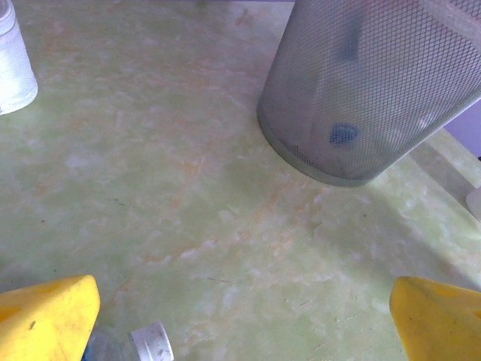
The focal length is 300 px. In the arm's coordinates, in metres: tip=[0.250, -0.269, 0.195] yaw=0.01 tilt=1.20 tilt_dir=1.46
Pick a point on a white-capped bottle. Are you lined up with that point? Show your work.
White-capped bottle: at (149, 344)
Spot straight below the gripper: (173, 353)
Gap right in the image: about -0.021 m
Gap up in the image: about -0.002 m
Image right, in the arm's axes = (cos(yaw), sin(yaw)) = (cos(0.01), sin(0.01)) = (1.000, 0.010)
Image up, in the arm's axes = (-sin(yaw), cos(yaw)) = (-0.010, 1.000)
Move = gap right * image right + gap up * image up = -0.021 * (1.000, 0.010) + (-0.002) * (-0.010, 1.000) = (-0.021, -0.002) m
New position = tip + move = (0.250, -0.269) + (-0.021, -0.002) = (0.229, -0.271) m
Distance to move = sqrt((-0.021)^2 + (-0.002)^2) = 0.021 m
Lined up (within 0.02 m)? 0.021 >= 0.02, so no
